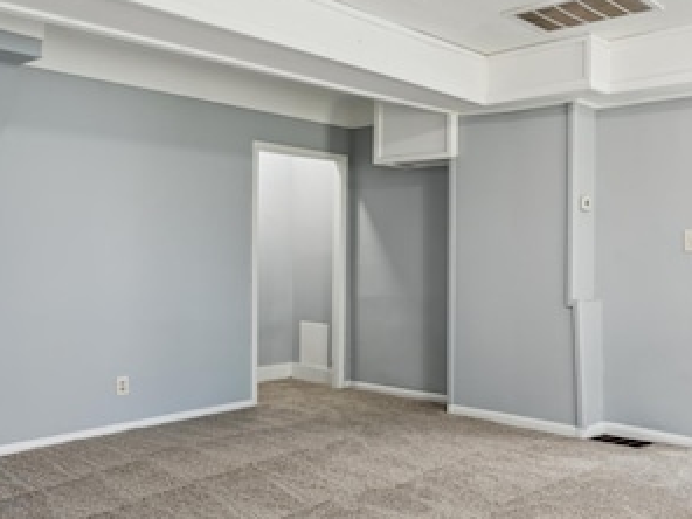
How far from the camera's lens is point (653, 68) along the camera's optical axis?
13.9 feet

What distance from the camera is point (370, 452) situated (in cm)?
456

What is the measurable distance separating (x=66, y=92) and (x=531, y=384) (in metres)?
3.52

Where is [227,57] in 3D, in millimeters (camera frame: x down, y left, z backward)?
(-1021, 569, -3988)

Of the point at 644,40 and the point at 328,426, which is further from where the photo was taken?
the point at 328,426

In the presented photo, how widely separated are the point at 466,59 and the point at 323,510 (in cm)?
287

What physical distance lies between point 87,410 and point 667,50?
4216 millimetres

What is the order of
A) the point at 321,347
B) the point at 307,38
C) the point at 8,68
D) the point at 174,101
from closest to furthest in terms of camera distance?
the point at 307,38, the point at 8,68, the point at 174,101, the point at 321,347

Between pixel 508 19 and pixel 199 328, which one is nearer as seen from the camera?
pixel 508 19

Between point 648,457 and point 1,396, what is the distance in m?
3.79

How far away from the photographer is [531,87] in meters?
4.66

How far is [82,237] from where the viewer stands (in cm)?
516

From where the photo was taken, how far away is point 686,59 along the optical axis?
409 centimetres

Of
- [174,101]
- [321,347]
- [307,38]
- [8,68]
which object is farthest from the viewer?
[321,347]

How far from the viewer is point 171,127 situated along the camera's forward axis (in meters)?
5.56

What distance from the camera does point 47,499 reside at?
3.94m

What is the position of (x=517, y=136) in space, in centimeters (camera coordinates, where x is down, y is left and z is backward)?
(-85, -119, -509)

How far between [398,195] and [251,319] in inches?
61.3

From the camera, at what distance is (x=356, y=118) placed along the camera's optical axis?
6578 millimetres

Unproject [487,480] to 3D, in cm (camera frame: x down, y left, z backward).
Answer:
(117, -75, -392)

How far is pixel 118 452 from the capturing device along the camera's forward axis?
4.77m

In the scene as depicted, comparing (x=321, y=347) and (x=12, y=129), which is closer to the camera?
(x=12, y=129)

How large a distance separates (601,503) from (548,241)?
1.93 metres
